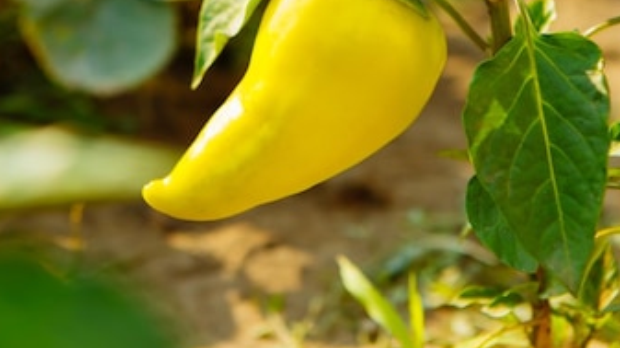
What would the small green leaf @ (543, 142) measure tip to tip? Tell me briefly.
Looks like 87 mm.
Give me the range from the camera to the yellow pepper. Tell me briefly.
Roughly 674 mm.
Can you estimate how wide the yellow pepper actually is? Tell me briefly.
Best guess: 56 mm.
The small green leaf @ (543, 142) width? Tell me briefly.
Maybe 45 mm.
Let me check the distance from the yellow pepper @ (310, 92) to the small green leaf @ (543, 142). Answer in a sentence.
It comes to 80 mm.
